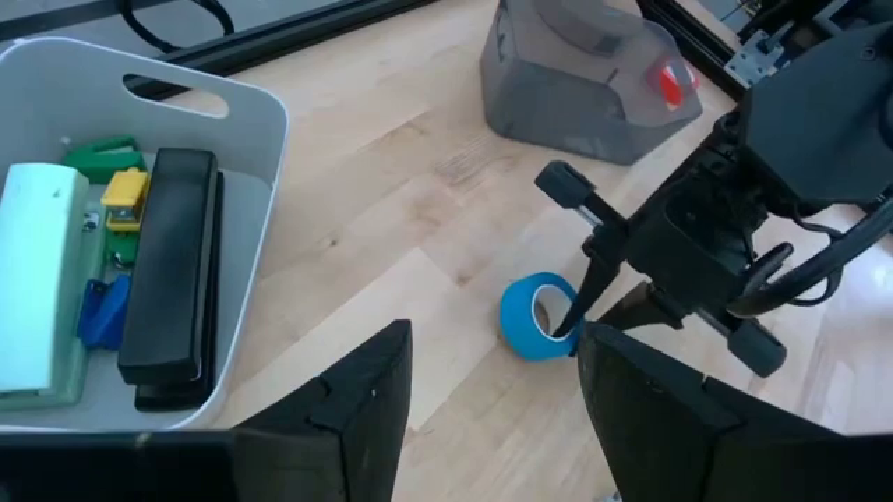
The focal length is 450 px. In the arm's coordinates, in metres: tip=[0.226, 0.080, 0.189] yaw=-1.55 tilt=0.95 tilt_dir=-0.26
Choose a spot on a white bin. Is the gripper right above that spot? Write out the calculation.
White bin: at (66, 99)
Spot straight below the gripper: (351, 449)
Error right in the image ≈ -0.192 m
Error up in the image ≈ 0.172 m
Image right, in the arm's axes = (cos(yaw), sin(yaw)) = (cos(-1.55), sin(-1.55)) = (0.021, -1.000)
Image up, in the arm's axes = (-sin(yaw), cos(yaw)) = (1.000, 0.021)
Move = error right × image right + error up × image up = -0.192 × (0.021, -1.000) + 0.172 × (1.000, 0.021) = (0.168, 0.196) m
New position = tip + move = (0.226, 0.080) + (0.168, 0.196) = (0.394, 0.276) m
Distance to move = √(0.168² + 0.196²) = 0.258 m
Lined up (within 0.02 m)? 0.258 ≥ 0.02, so no
